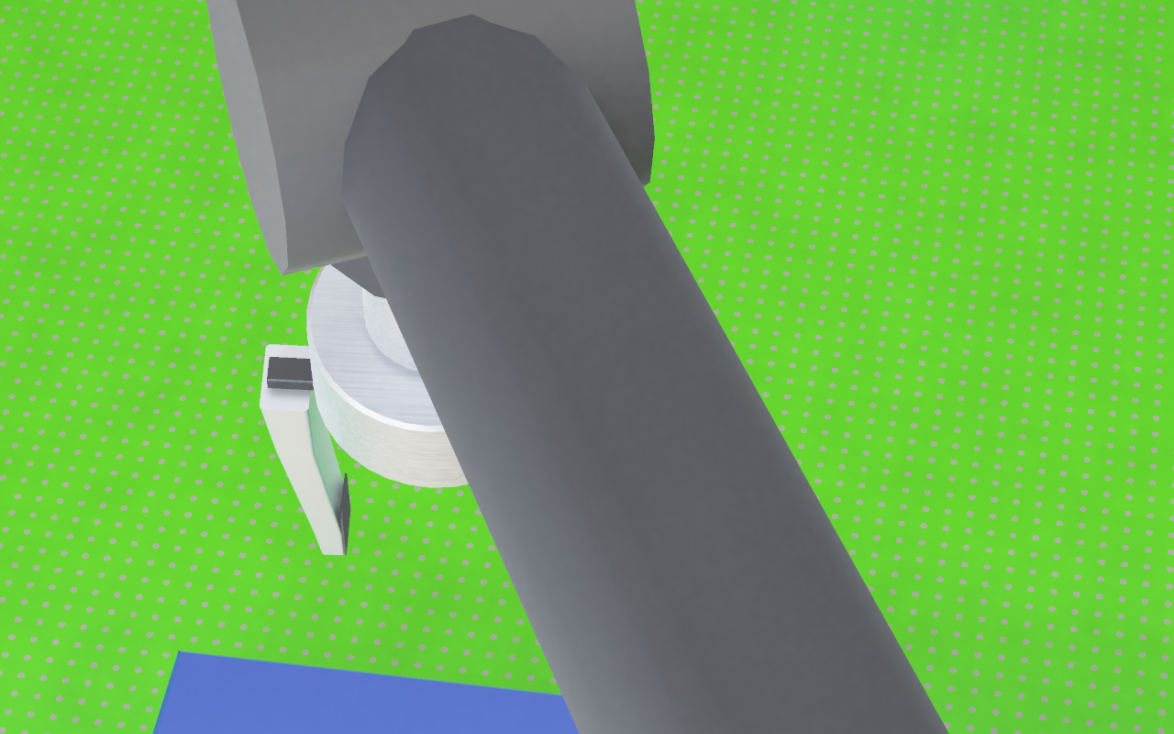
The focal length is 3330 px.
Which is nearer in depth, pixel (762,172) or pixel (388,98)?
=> Pixel (388,98).
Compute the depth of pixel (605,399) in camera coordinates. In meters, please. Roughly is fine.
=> 0.76 m.
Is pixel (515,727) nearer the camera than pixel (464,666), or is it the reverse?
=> Pixel (515,727).
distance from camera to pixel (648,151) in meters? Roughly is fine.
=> 0.90 m.
